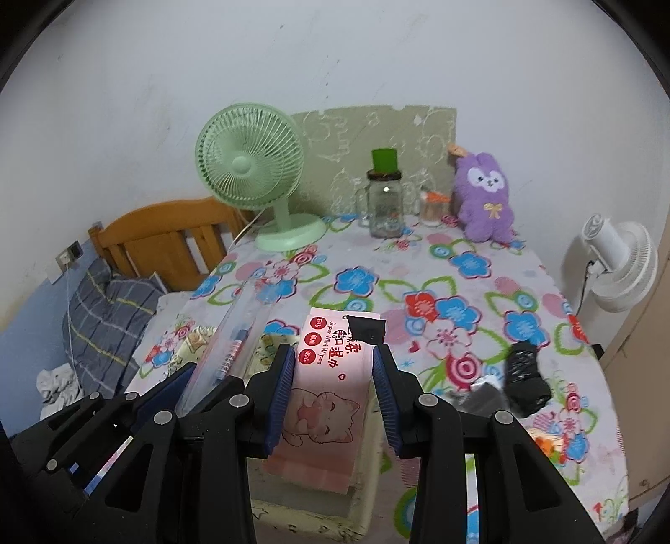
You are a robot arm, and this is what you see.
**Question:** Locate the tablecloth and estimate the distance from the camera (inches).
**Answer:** column 461, row 268, 16.6 in

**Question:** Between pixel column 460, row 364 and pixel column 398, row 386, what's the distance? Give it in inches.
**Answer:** 9.4

